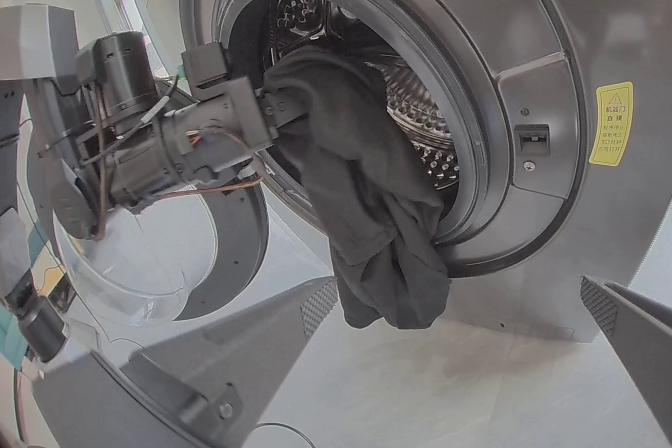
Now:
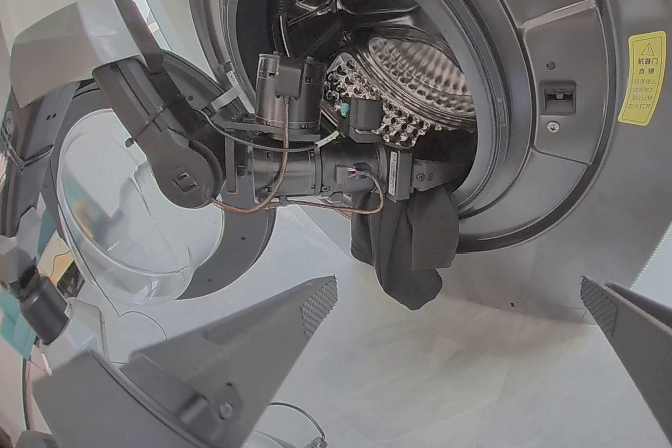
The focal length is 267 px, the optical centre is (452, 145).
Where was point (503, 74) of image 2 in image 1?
[480, 118]
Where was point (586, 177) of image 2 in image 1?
[563, 210]
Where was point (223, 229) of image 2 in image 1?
[217, 252]
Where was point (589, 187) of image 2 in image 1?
[567, 219]
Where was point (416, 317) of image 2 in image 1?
[409, 338]
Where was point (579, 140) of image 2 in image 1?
[554, 178]
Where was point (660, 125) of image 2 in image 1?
[630, 165]
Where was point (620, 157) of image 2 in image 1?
[594, 193]
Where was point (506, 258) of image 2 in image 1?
[493, 282]
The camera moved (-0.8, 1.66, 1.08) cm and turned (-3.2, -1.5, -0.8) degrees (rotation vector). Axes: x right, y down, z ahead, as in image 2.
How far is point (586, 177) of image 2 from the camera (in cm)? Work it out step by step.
Match in image 1: (563, 210)
Lens distortion: too large to triangulate
Depth ≈ 17.8 cm
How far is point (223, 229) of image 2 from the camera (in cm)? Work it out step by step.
Match in image 1: (217, 252)
Lens distortion: too large to triangulate
Depth ≈ 32.8 cm
